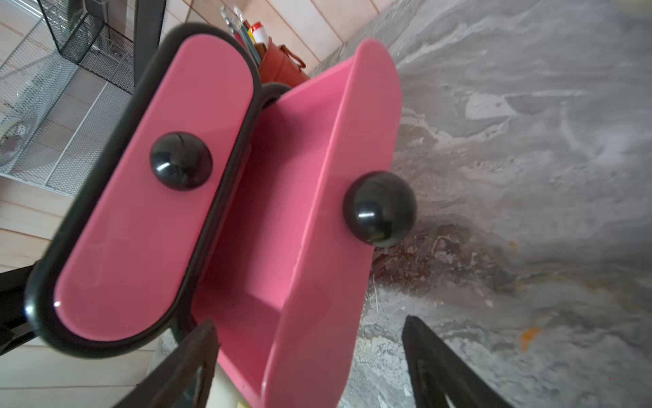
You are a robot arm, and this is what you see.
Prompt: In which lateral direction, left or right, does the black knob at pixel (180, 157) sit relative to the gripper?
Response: left

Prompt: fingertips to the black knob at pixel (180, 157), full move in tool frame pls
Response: left by 6.8 cm, then up by 5.5 cm, then forward by 4.9 cm

